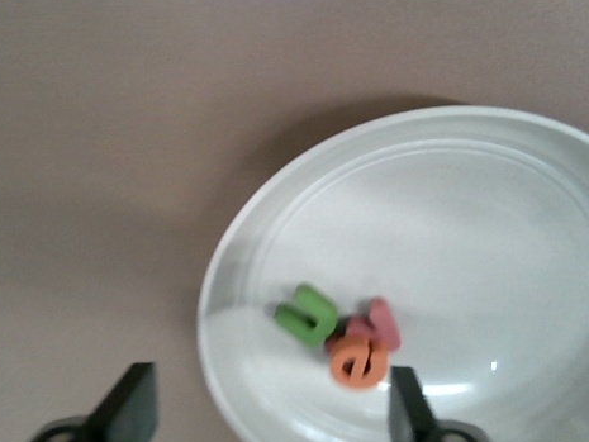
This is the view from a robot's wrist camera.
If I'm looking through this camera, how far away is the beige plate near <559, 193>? approx. 19.0 cm
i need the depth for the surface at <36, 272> approx. 22.8 cm
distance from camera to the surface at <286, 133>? approx. 19.5 cm
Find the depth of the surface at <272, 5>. approx. 17.5 cm
